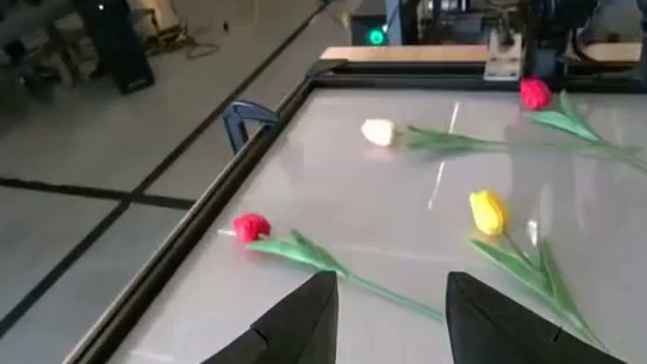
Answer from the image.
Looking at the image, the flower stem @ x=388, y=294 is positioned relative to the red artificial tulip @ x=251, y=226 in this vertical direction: down.
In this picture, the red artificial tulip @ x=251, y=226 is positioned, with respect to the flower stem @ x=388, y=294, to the left.
